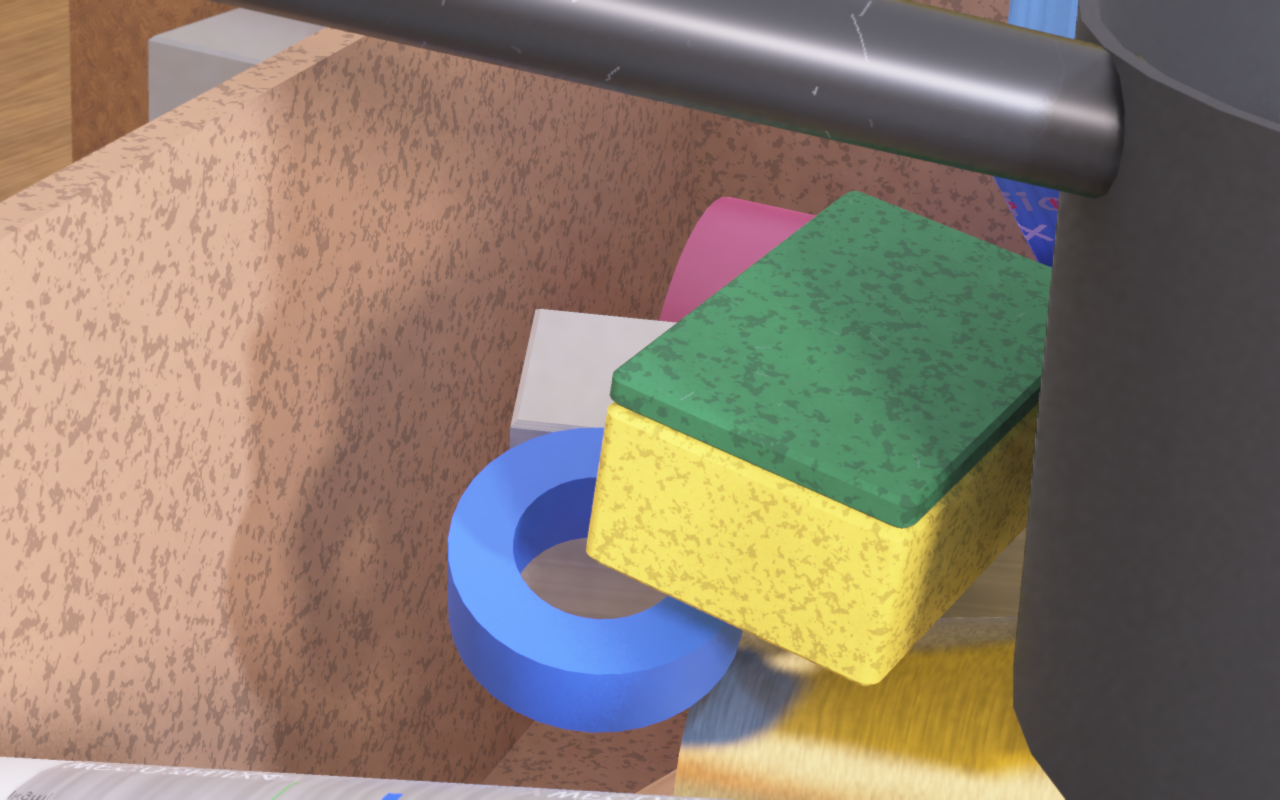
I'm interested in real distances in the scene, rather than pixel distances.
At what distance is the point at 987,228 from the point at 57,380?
0.368m

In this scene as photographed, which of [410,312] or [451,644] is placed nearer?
[410,312]

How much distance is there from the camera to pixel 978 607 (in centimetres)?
58.3

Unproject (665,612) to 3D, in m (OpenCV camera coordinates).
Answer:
(0.005, 0.038, 0.534)

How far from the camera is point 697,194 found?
847 mm

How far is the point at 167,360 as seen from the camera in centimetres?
55.0

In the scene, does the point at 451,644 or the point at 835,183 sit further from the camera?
the point at 835,183

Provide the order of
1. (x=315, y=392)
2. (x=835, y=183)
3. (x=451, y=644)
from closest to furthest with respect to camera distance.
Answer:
(x=315, y=392), (x=451, y=644), (x=835, y=183)

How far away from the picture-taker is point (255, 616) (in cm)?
60.9

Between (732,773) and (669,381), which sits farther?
(732,773)

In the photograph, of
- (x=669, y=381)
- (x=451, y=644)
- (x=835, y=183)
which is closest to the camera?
(x=669, y=381)

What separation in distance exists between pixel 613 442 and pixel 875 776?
79mm

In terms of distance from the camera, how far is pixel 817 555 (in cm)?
49.0

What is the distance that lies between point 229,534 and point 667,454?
0.416 feet

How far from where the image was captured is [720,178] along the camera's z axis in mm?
843

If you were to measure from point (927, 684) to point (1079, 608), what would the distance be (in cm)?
8.5

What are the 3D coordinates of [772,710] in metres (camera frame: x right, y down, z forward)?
(0.024, 0.056, 0.539)

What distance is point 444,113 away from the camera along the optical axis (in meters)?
0.658

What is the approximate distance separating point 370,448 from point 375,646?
5.1 centimetres

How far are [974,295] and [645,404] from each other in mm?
74

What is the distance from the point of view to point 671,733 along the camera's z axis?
2.599 ft

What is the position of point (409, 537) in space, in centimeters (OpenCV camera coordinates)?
(-5.3, 3.2, 68.3)

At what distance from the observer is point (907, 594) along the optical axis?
492 mm
